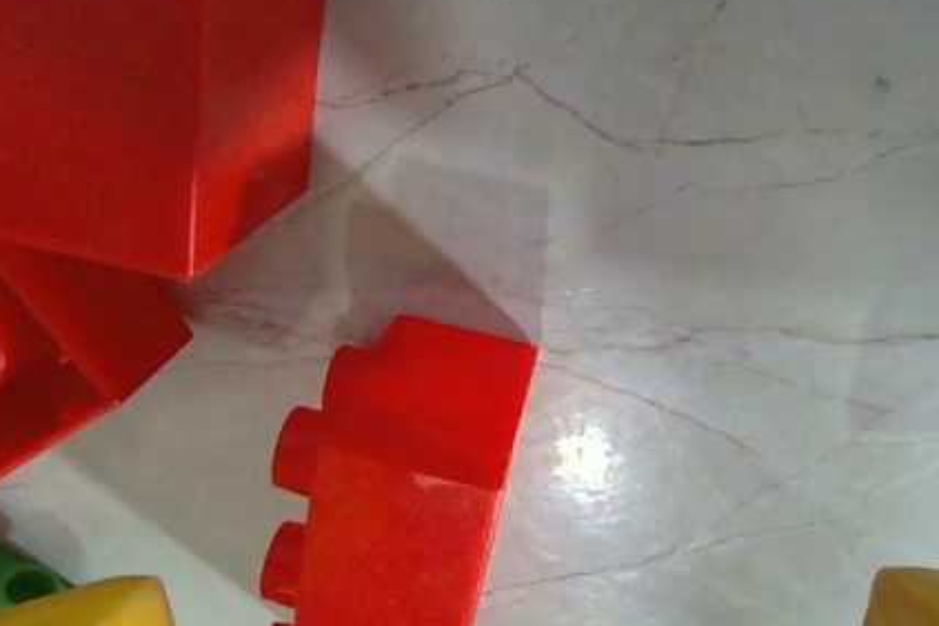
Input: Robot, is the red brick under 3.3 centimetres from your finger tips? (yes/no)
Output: Yes.
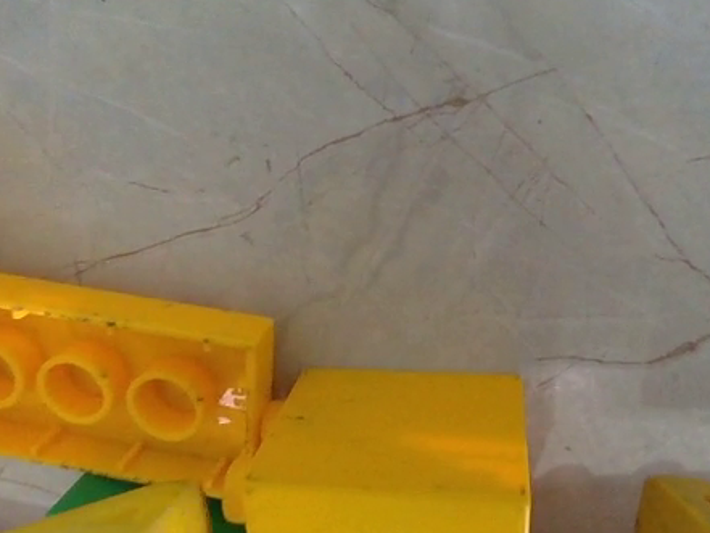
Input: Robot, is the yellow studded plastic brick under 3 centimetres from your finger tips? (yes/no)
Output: Yes.
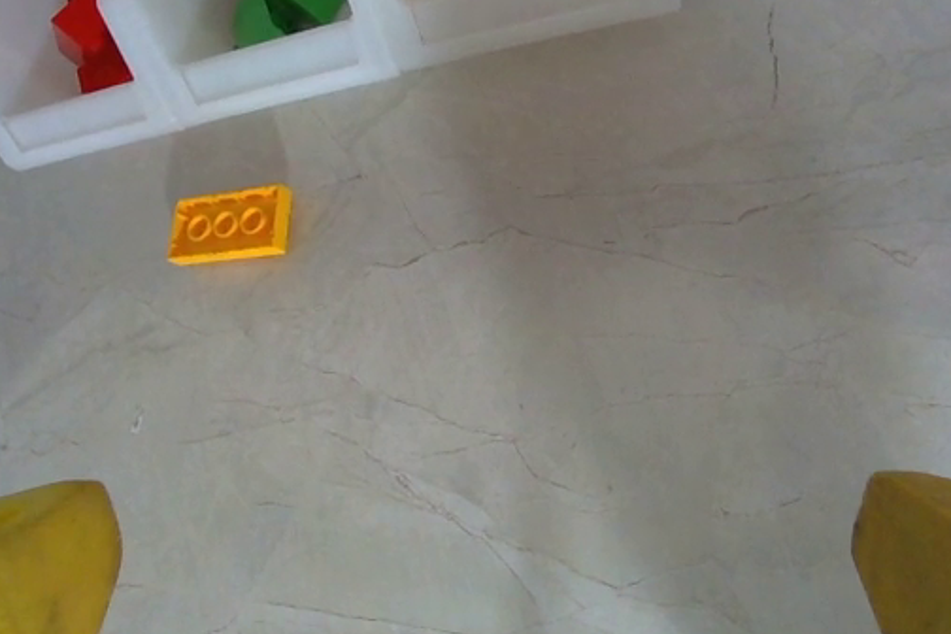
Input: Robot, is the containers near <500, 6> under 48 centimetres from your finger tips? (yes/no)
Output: Yes.
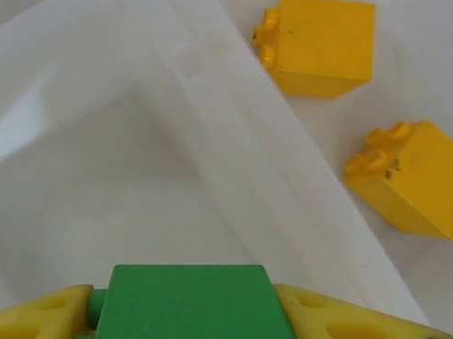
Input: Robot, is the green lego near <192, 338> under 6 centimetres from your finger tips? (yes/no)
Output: Yes.
